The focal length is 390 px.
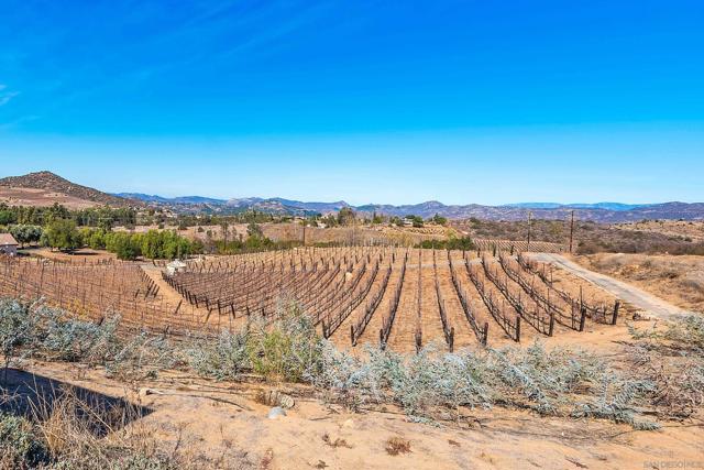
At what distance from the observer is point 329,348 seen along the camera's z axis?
27.6ft

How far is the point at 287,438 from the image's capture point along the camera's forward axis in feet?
17.1

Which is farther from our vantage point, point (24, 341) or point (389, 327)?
point (389, 327)

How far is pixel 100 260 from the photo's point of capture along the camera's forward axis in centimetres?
6134

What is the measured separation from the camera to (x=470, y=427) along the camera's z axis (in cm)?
610

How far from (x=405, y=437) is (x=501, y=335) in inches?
567

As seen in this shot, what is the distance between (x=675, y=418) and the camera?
22.5 ft

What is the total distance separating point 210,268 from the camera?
151 ft

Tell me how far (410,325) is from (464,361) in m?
12.8

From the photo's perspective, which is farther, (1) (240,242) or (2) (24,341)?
(1) (240,242)

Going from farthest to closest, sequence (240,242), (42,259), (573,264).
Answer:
(240,242) > (42,259) > (573,264)

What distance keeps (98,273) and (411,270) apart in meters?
30.4

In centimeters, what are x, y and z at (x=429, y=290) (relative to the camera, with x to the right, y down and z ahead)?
(565, 401, 2867)

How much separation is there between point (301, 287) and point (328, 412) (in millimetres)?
24040

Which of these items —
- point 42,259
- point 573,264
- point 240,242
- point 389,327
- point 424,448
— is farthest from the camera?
point 240,242

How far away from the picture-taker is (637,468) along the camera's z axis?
5.15 m

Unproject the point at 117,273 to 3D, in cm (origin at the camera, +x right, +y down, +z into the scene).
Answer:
(-2344, 384, 3925)

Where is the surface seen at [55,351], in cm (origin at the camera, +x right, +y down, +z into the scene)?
(-602, 237, 799)

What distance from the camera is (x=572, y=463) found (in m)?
5.07

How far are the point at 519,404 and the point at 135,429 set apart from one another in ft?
20.7

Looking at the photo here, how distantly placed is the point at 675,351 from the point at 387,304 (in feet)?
52.1

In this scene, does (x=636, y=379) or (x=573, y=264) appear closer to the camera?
(x=636, y=379)

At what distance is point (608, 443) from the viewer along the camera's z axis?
233 inches
